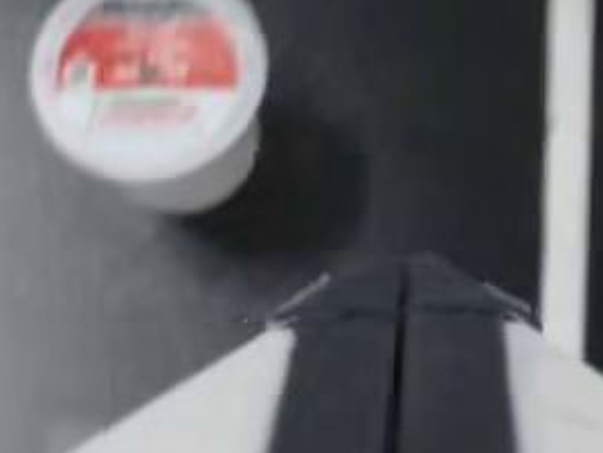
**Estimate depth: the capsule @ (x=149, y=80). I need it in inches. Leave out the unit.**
12.2

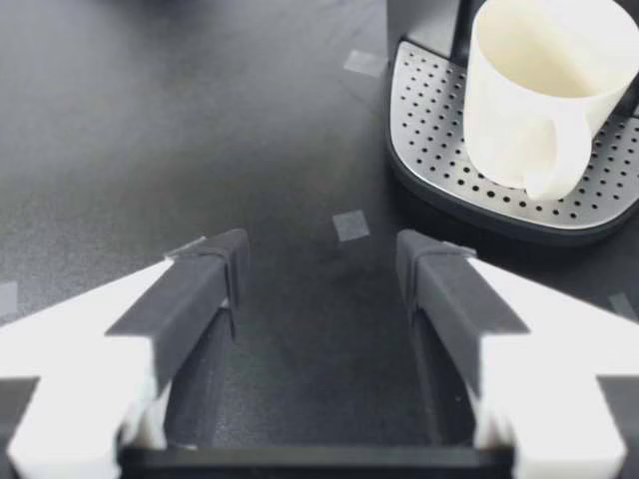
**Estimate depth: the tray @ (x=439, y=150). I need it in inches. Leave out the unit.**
14.9

